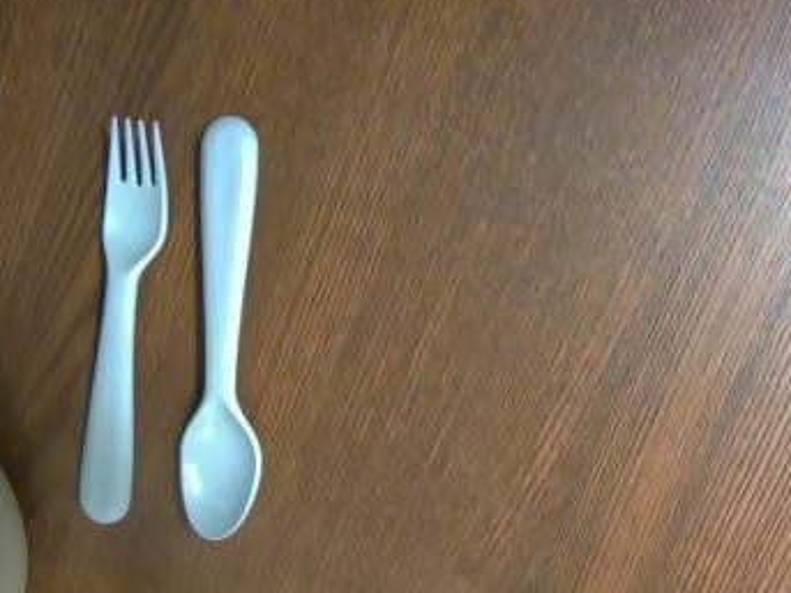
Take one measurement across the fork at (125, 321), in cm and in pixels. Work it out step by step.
True span ~ 15.9 cm
Opposite edges: (108, 523), (143, 123)
Span in the image = sqrt((143 - 108)**2 + (523 - 123)**2) = 402 px
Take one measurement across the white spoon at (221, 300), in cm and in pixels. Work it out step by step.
True span ~ 16.2 cm
Opposite edges: (221, 118), (221, 538)
Span in the image = 538 - 118 = 420 px
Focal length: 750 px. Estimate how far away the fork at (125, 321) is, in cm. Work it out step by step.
Distance from the camera = focal length * true span / span in the image = 750 * 15.9 / 402 = 29.7 cm
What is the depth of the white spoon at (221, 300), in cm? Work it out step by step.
Distance from the camera = focal length * true span / span in the image = 750 * 16.2 / 420 = 28.9 cm
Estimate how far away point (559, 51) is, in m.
0.26
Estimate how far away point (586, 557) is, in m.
0.29
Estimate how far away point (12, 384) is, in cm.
31.2
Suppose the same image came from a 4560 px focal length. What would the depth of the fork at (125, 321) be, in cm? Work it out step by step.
Distance from the camera = focal length * true span / span in the image = 4560 * 15.9 / 402 = 180.4 cm
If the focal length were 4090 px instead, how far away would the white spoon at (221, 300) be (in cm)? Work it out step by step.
Distance from the camera = focal length * true span / span in the image = 4090 * 16.2 / 420 = 157.8 cm
